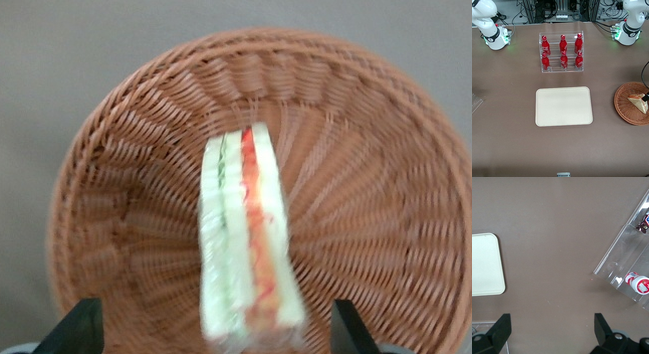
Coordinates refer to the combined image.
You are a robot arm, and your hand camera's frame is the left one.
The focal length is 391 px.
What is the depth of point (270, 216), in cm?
22.0
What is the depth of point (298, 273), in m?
0.30
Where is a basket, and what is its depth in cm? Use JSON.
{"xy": [126, 195], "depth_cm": 29.7}
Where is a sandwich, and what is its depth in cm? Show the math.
Pixel: (248, 236)
Edge pixels: (200, 251), (287, 234)
Size in the image = sqrt((287 - 200)^2 + (251 - 234)^2) = 89 px
Real size ≈ 4.9 cm
Distance = focal length * real size / size in the image = 391 * 4.9 / 89 = 21.5 cm
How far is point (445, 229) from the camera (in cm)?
26.9
